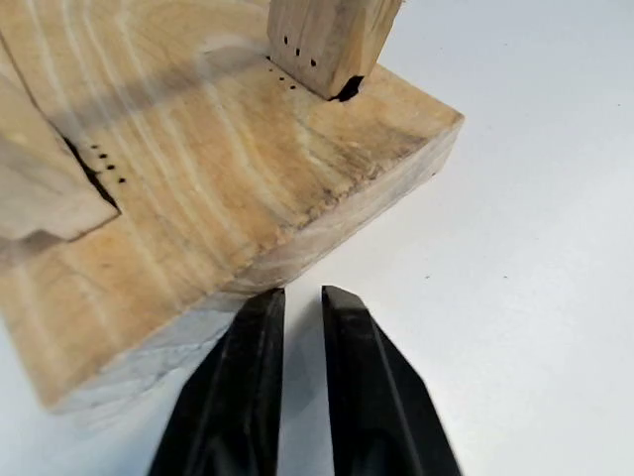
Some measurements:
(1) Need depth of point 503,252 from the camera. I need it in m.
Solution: 0.113 m
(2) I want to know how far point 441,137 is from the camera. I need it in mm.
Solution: 107 mm
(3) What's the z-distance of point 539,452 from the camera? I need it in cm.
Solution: 8.6 cm
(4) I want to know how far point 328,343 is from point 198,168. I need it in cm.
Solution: 6.5 cm
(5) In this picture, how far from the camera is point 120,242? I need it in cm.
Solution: 8.1 cm
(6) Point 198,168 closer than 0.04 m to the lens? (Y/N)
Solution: N
